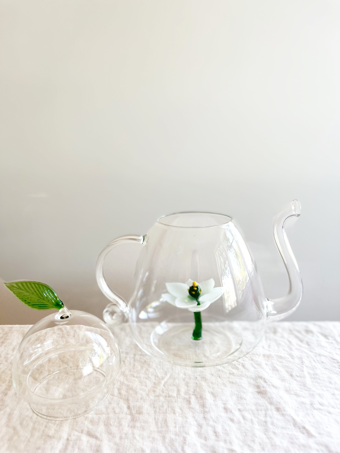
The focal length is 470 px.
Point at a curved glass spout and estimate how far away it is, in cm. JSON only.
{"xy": [289, 264], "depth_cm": 47.2}
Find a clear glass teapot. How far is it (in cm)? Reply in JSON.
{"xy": [199, 288], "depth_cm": 46.6}
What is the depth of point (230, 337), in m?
0.49
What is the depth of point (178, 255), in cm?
46.2
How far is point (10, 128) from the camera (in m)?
0.56
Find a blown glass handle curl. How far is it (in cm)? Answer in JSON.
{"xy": [115, 300], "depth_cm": 48.9}
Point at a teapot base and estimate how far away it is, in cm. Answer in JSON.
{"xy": [194, 349], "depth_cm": 48.0}
